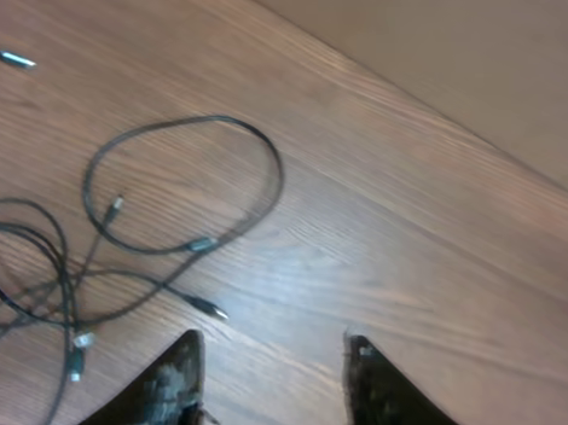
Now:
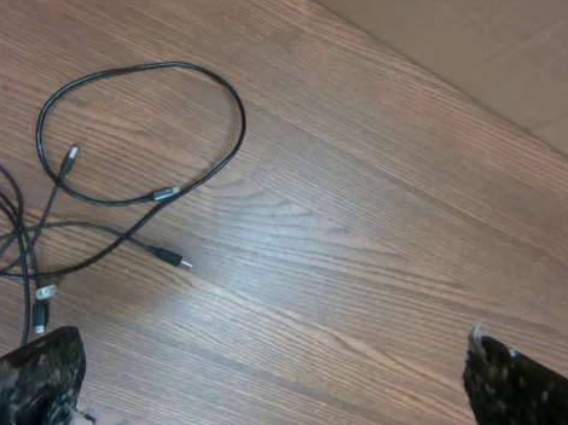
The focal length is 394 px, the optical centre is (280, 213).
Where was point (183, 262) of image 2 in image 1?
[218, 313]
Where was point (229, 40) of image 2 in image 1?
[268, 95]
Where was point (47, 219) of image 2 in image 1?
[89, 266]
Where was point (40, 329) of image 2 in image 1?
[76, 377]
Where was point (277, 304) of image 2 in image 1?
[309, 358]
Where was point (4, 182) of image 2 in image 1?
[51, 230]
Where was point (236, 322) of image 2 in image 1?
[268, 376]
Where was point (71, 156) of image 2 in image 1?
[116, 205]
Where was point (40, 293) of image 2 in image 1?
[78, 341]
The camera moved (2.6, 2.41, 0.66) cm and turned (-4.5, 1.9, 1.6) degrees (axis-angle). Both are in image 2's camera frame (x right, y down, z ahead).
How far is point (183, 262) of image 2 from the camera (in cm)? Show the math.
Same point in image 1: (218, 313)
Lens distortion: small
With the camera's turn undone = (218, 313) rotated by (4.5, -1.9, -1.6) degrees = (208, 283)
Shift in x = 208 − 183 = 25 px
Pixels from centre = 208 − 280 = -72 px
Depth = (focal length × move right − pixels from centre × move ahead) ÷ shift = (394 × 2.6 − (-72) × 0.66) ÷ 25 = (1024.4 − (-47.52)) ÷ 25 = 1071.92 ÷ 25 = 42.9 cm
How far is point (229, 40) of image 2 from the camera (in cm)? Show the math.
Same point in image 1: (268, 95)
Lens distortion: small
With the camera's turn undone = (268, 95) rotated by (4.5, -1.9, -1.6) degrees = (251, 61)
Shift in x = 251 − 229 = 22 px
Pixels from centre = 251 − 280 = -29 px
Depth = (focal length × move right − pixels from centre × move ahead) ÷ shift = (394 × 2.6 − (-29) × 0.66) ÷ 22 = (1024.4 − (-19.14)) ÷ 22 = 1043.54 ÷ 22 = 47.4 cm
